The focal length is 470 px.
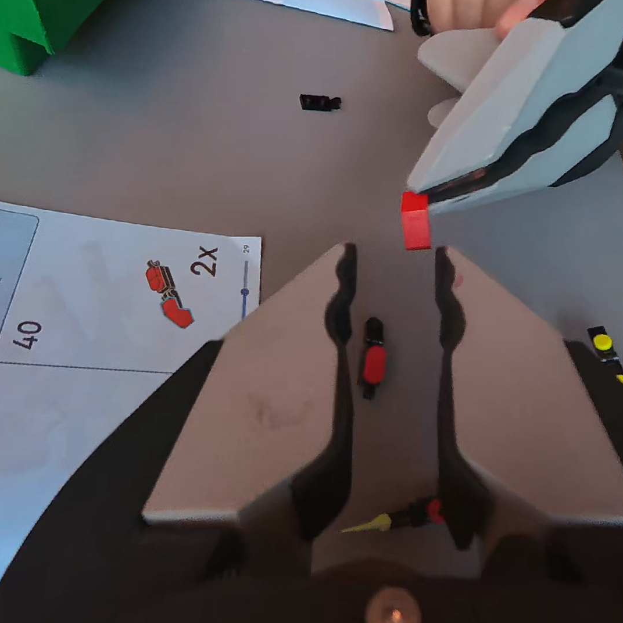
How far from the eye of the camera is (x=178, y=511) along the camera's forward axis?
7.0cm

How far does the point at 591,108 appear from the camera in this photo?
15.1 centimetres

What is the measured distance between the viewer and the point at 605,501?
0.195 ft

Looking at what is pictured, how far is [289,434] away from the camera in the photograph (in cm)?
7.8

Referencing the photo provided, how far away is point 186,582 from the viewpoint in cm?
6.2

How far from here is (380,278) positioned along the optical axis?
224 millimetres

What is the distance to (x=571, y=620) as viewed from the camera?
4.6 centimetres

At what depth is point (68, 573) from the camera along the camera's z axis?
0.215 feet

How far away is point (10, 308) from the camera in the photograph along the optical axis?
18.0 centimetres
